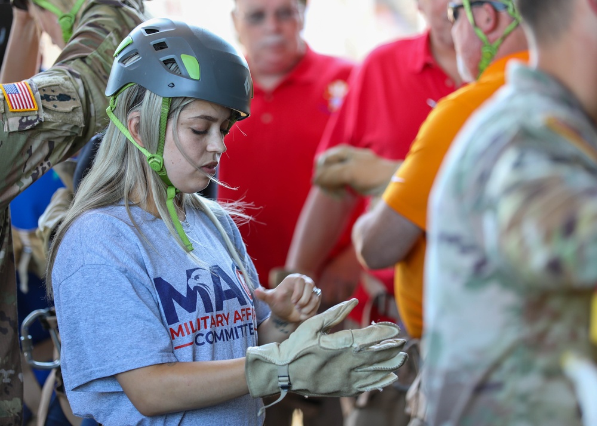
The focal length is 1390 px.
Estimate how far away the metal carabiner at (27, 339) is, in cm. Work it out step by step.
Opposite edges: (35, 309), (45, 369)
True size ~ 22.9 cm
Apparent size = sqrt((45 - 35)**2 + (369 - 309)**2) = 61 px
Distance = focal length * true size / apparent size = 1390 * 22.9 / 61 = 521.8 cm
